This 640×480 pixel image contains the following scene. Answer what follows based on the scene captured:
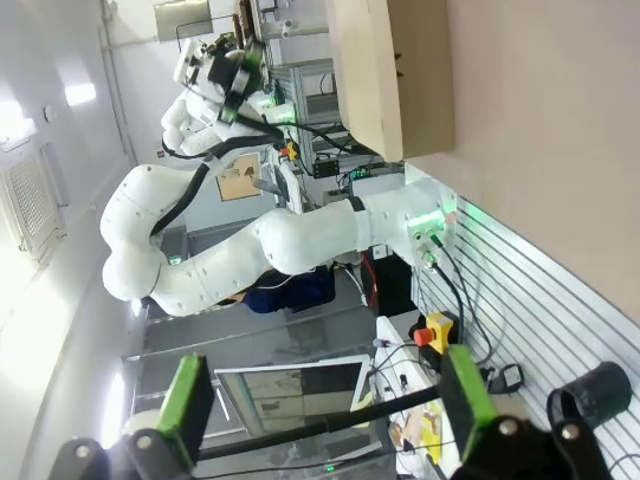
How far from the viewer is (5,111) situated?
7.667 ft

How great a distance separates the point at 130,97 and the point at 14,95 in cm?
315.5

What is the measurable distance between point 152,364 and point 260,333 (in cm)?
115.5

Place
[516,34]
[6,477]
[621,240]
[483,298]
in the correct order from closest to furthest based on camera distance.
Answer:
[621,240] → [516,34] → [483,298] → [6,477]

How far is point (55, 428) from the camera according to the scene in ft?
7.428

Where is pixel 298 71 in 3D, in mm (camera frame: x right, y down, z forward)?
(-112, -931, 2221)

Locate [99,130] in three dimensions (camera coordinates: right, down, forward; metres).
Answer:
(-2.598, -1.315, 4.467)

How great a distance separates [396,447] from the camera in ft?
3.812

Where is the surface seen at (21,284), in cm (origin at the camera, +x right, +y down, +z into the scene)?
(-194.0, 28.3, 228.7)

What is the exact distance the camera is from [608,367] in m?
0.461

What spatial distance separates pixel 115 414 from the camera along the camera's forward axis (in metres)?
3.099

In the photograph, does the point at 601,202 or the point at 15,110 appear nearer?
the point at 601,202

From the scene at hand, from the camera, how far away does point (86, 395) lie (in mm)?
2843

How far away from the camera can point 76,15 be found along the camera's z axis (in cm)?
399.8

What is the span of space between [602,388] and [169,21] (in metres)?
6.506

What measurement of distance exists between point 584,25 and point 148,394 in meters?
4.147

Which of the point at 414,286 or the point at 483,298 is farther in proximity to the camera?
the point at 414,286

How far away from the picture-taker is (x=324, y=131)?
246.3 centimetres

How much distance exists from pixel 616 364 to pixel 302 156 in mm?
2143

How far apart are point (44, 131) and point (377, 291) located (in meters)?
2.979

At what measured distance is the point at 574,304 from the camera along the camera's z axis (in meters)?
0.541

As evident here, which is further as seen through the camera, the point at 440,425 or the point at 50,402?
the point at 50,402

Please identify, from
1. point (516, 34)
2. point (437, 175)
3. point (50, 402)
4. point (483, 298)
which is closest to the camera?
point (516, 34)
